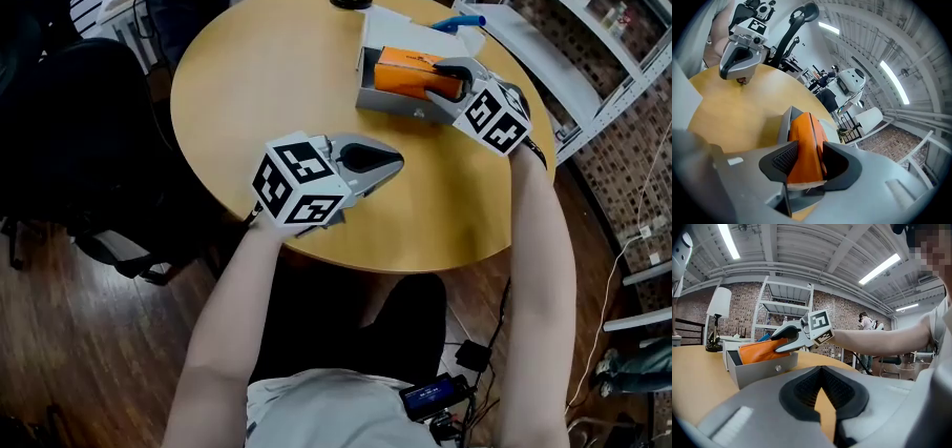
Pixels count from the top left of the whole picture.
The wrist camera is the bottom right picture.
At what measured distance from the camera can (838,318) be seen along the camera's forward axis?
7.466 ft

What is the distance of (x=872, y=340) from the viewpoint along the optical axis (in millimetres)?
194

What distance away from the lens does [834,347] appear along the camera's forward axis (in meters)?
2.151

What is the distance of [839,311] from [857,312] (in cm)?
90.7

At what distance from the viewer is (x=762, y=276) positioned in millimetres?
1618

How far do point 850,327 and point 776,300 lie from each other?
8.160ft

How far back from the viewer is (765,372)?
0.565ft

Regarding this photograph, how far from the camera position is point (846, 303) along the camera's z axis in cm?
238.1

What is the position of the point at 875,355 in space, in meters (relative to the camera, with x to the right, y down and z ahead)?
(0.212, 0.070, 0.194)

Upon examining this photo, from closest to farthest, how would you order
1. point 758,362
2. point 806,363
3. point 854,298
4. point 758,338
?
point 758,362
point 806,363
point 758,338
point 854,298

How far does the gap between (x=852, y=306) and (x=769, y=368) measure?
3.071 metres

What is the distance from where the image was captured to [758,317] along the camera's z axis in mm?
1596

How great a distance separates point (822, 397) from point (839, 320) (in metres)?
2.410

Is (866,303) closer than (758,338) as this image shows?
No

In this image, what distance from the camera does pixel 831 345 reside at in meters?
2.135

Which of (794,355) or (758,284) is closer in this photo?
(794,355)

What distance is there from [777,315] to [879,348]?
6.151ft

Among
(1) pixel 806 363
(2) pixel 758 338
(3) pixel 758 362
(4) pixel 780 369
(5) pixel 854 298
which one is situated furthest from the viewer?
(5) pixel 854 298

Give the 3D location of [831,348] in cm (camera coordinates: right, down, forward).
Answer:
(59.1, 39.2, 213.4)

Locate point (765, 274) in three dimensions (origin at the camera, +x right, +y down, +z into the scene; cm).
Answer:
(-147.7, -185.8, 163.2)

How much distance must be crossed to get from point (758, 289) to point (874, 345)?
2.643 meters

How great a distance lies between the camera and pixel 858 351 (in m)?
0.232
